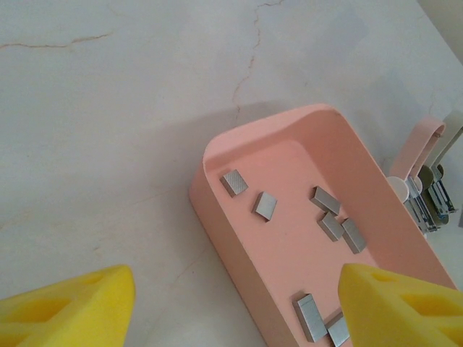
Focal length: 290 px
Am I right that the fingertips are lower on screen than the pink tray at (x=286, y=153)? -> Yes.
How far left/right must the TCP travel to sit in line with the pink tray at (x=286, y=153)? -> Right by 4.2 cm.
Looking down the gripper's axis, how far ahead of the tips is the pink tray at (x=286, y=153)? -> 14.7 cm.
